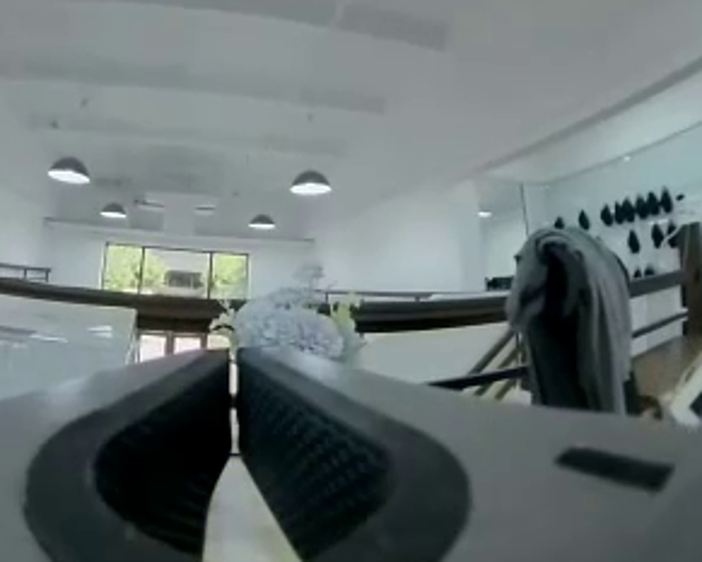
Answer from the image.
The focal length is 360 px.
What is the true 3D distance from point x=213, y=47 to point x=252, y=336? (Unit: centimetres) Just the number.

377.5

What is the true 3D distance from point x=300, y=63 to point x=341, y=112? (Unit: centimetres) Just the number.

102.2

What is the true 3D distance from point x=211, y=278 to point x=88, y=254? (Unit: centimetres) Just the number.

227.2

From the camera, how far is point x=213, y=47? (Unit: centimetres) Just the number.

294.9

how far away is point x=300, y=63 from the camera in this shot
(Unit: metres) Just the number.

3.432

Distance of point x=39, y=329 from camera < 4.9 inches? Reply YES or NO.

NO

